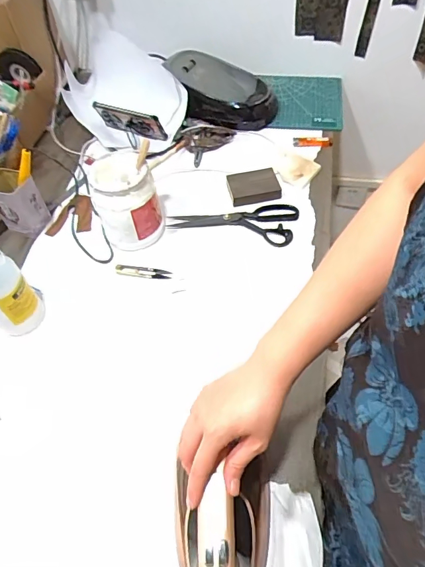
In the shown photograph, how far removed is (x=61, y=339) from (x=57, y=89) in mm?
719

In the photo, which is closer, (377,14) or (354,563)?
(354,563)

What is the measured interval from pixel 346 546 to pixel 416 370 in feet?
0.893

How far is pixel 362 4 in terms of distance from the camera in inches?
40.56

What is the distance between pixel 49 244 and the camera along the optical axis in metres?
0.838

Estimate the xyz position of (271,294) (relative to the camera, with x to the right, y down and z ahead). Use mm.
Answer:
(104, 19, 736)

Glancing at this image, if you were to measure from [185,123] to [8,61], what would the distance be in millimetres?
461

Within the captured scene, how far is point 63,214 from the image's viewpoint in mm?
904

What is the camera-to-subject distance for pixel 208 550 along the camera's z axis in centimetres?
40.1

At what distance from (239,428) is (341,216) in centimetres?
127.5

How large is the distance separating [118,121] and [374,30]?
2.273 feet

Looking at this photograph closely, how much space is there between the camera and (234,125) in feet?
3.491

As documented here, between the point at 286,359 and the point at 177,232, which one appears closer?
the point at 286,359

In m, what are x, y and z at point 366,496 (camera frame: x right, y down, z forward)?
(0.107, 0.148, 0.291)

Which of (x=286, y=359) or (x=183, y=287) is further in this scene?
(x=183, y=287)

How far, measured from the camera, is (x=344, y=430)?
337 mm

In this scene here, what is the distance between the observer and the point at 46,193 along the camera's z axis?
106.2cm

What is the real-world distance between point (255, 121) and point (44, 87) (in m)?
0.553

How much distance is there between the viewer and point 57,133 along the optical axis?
1115 mm

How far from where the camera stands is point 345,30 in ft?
3.689

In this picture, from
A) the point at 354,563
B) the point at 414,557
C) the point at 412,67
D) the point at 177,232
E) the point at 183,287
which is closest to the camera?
the point at 414,557

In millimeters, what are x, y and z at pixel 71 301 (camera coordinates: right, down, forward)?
(-256, 33, 758)

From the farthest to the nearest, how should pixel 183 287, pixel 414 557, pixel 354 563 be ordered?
pixel 183 287 > pixel 354 563 > pixel 414 557
